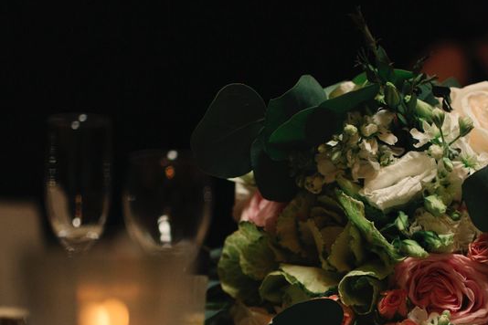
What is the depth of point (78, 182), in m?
1.482
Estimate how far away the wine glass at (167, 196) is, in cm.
148.4
